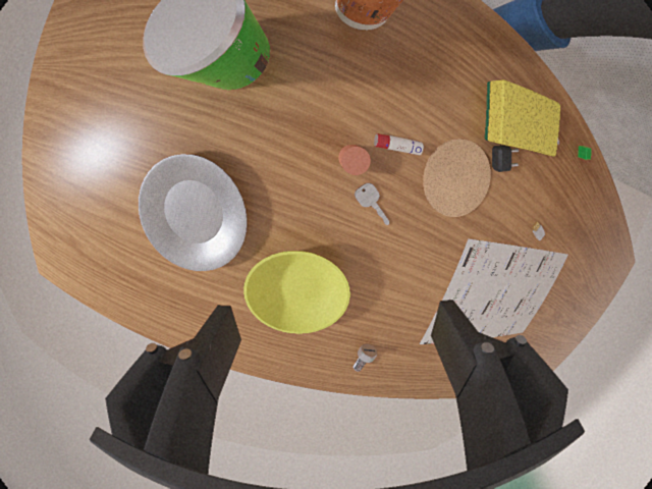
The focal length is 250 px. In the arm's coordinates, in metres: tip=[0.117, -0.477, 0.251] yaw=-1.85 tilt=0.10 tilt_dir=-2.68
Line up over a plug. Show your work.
Plug: at (502, 158)
Spot straight below the gripper: (320, 193)
Error right in the image ≈ 0.215 m
Error up in the image ≈ 0.049 m
Image right, in the arm's axes = (cos(yaw), sin(yaw)) = (cos(-1.85), sin(-1.85)) = (-0.276, -0.961)
Image up, in the arm's axes = (-sin(yaw), cos(yaw)) = (0.961, -0.276)
Move = error right × image right + error up × image up = 0.215 × (-0.276, -0.961) + 0.049 × (0.961, -0.276) = (-0.012, -0.220) m
Goal = tip + move = (0.117, -0.477) + (-0.012, -0.220) = (0.105, -0.697) m
Length of the move = √((-0.012)² + (-0.220)²) = 0.220 m
Lined up already (within 0.02 m)? 0.220 ≥ 0.02, so no
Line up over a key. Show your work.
Key: at (370, 199)
Spot straight below the gripper: (320, 193)
Error right in the image ≈ 0.054 m
Error up in the image ≈ -0.007 m
Image right, in the arm's axes = (cos(yaw), sin(yaw)) = (cos(-1.85), sin(-1.85)) = (-0.276, -0.961)
Image up, in the arm's axes = (-sin(yaw), cos(yaw)) = (0.961, -0.276)
Move = error right × image right + error up × image up = 0.054 × (-0.276, -0.961) + (-0.007) × (0.961, -0.276) = (-0.022, -0.050) m
Goal = tip + move = (0.117, -0.477) + (-0.022, -0.050) = (0.095, -0.527) m
Length of the move = √((-0.022)² + (-0.050)²) = 0.055 m
Lined up already (within 0.02 m)? 0.055 ≥ 0.02, so no
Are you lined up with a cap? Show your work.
Cap: at (355, 159)
Spot straight below the gripper: (320, 193)
Error right in the image ≈ 0.033 m
Error up in the image ≈ 0.040 m
Image right, in the arm's axes = (cos(yaw), sin(yaw)) = (cos(-1.85), sin(-1.85)) = (-0.276, -0.961)
Image up, in the arm's axes = (-sin(yaw), cos(yaw)) = (0.961, -0.276)
Move = error right × image right + error up × image up = 0.033 × (-0.276, -0.961) + 0.040 × (0.961, -0.276) = (0.029, -0.043) m
Goal = tip + move = (0.117, -0.477) + (0.029, -0.043) = (0.146, -0.520) m
Length of the move = √(0.029² + (-0.043)²) = 0.052 m
Lined up (within 0.02 m)? 0.052 ≥ 0.02, so no
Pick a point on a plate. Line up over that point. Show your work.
Plate: at (192, 213)
Spot straight below the gripper: (320, 193)
Error right in the image ≈ -0.150 m
Error up in the image ≈ -0.009 m
Image right, in the arm's axes = (cos(yaw), sin(yaw)) = (cos(-1.85), sin(-1.85)) = (-0.276, -0.961)
Image up, in the arm's axes = (-sin(yaw), cos(yaw)) = (0.961, -0.276)
Move = error right × image right + error up × image up = -0.150 × (-0.276, -0.961) + (-0.009) × (0.961, -0.276) = (0.033, 0.147) m
Goal = tip + move = (0.117, -0.477) + (0.033, 0.147) = (0.150, -0.330) m
Length of the move = √(0.033² + 0.147²) = 0.151 m
Lined up already (within 0.02 m)? 0.151 ≥ 0.02, so no
